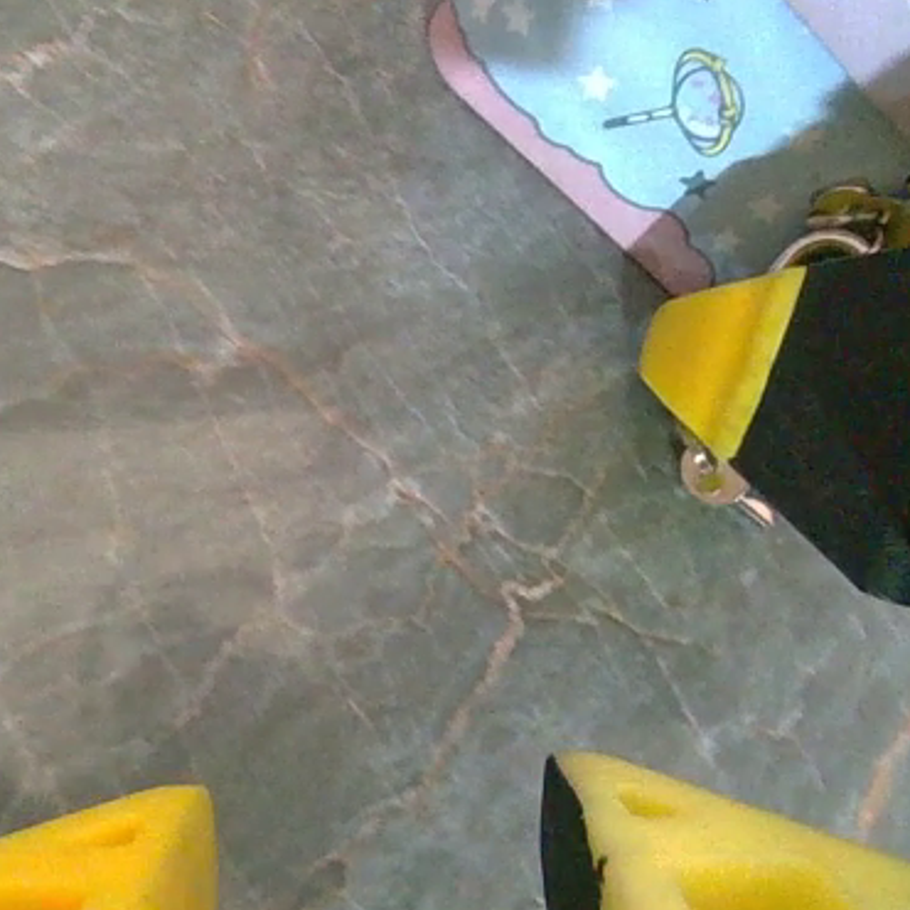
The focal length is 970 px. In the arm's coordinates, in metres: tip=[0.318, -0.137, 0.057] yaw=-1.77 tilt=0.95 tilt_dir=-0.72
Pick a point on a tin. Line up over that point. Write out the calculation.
Tin: at (645, 52)
Where the gripper would land: (182, 799)
Gap right in the picture ≈ 0.064 m
Gap up in the picture ≈ 0.124 m
Picture right, in the arm's axes = (cos(yaw), sin(yaw)) = (cos(-1.77), sin(-1.77)) = (-0.198, -0.980)
Picture up, in the arm's axes = (-sin(yaw), cos(yaw)) = (0.980, -0.198)
Move = gap right · picture right + gap up · picture up = 0.064 · (-0.198, -0.980) + 0.124 · (0.980, -0.198) = (0.109, -0.087) m
Goal = tip + move = (0.318, -0.137) + (0.109, -0.087) = (0.427, -0.224) m
Distance to move = √(0.109² + (-0.087)²) = 0.139 m
Lined up before moving (within 0.02 m)? 0.139 ≥ 0.02, so no
